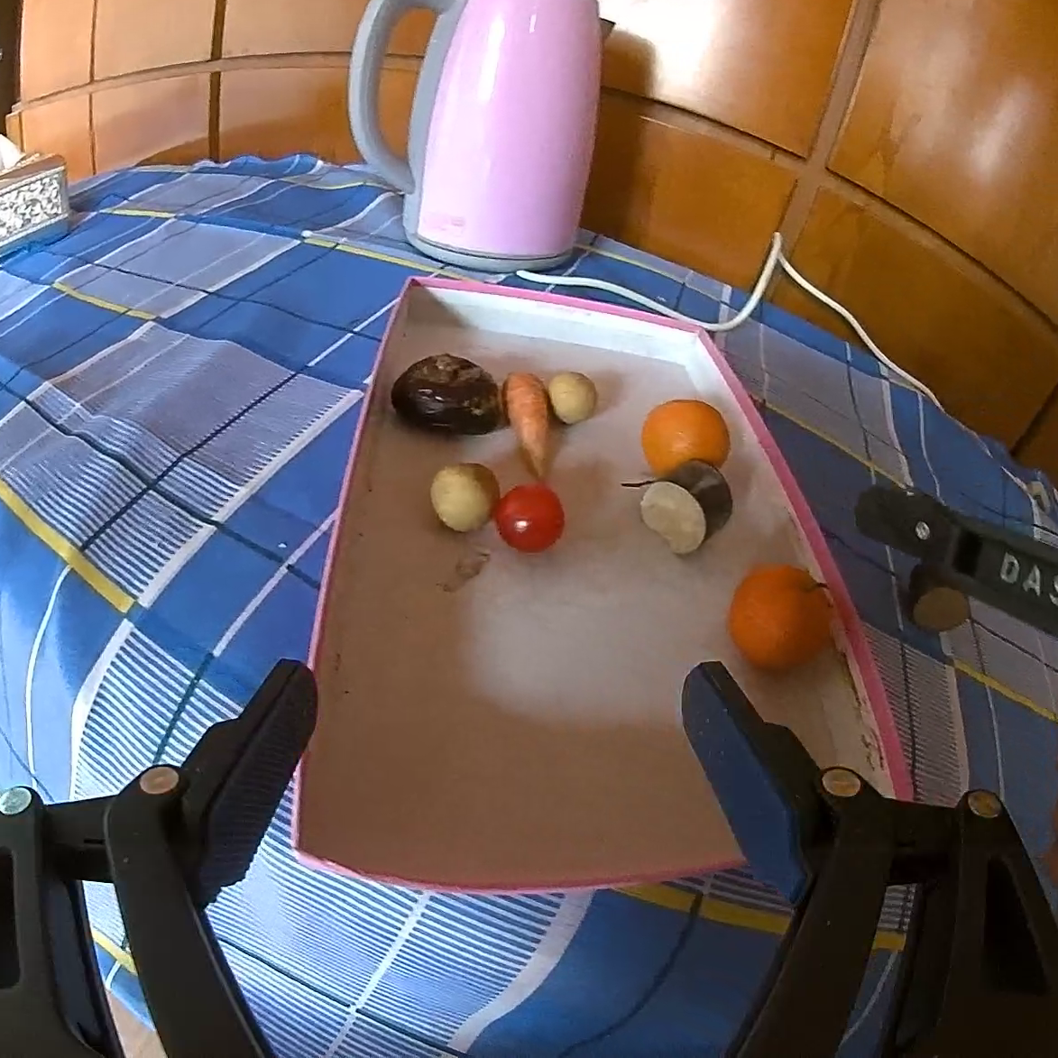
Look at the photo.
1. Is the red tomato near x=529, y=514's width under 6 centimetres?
yes
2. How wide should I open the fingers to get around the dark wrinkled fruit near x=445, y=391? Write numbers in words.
five centimetres
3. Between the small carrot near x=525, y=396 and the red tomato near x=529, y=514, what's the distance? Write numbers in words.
eight centimetres
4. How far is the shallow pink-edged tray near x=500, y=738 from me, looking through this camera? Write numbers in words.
sixteen centimetres
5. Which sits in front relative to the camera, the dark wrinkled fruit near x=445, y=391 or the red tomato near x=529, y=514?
the red tomato
